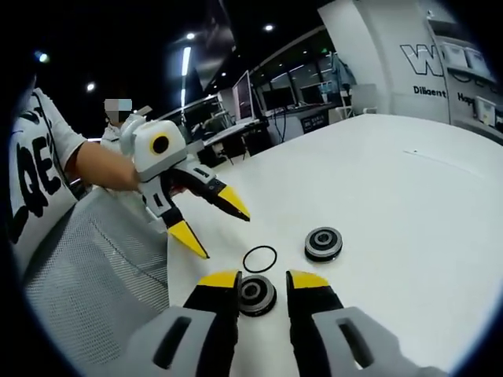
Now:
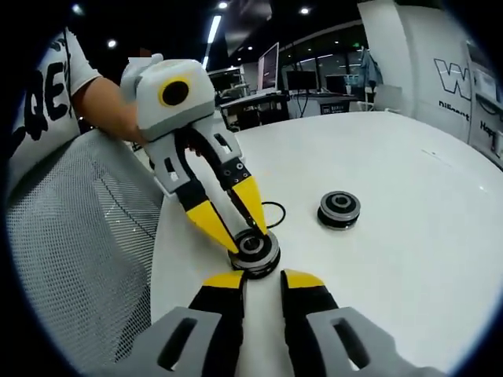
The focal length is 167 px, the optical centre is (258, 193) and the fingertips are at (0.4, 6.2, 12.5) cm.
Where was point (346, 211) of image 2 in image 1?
[329, 247]
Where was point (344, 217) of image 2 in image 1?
[328, 253]
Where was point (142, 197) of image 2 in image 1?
[147, 250]
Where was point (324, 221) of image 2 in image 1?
[311, 258]
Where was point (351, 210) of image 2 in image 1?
[334, 245]
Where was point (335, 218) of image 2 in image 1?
[320, 255]
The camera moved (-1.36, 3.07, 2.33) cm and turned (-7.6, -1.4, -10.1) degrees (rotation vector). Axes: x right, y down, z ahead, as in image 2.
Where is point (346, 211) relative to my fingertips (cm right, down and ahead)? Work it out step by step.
In image 1: (329, 247)
Lens distortion: too large to triangulate
Depth: about 14.1 cm
Right of the camera: about 8.3 cm
Down from the camera: about 1.7 cm
From the fingertips = (right, down, depth) - fingertips = (8.3, 1.7, 14.1) - (0.4, 6.2, 12.5) = (7.9, -4.5, 1.6) cm
Between the fingers? no
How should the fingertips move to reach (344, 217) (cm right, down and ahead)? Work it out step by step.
In image 1: (328, 253)
Lens distortion: too large to triangulate
Depth: about 13.7 cm
Right of the camera: about 7.9 cm
Down from the camera: about 2.2 cm
From the fingertips = (right, down, depth) - fingertips = (7.9, 2.2, 13.7) - (0.4, 6.2, 12.5) = (7.5, -4.0, 1.2) cm
Between the fingers? no
